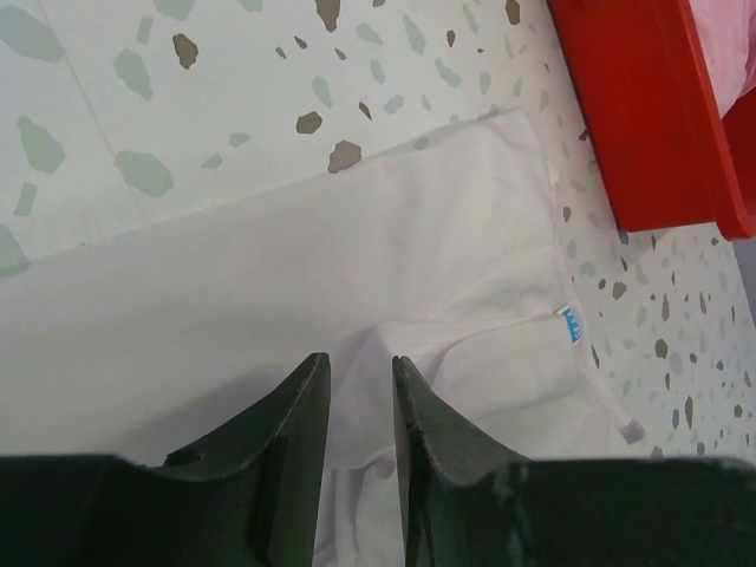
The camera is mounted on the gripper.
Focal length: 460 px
Which way, right or left, would I slide the gripper in a photo edit to move it toward the small blue neck label seen at column 565, row 312?
Answer: right
Is the gripper's left side, from the camera's view, the side facing the small blue neck label seen at column 565, row 312?
Answer: no
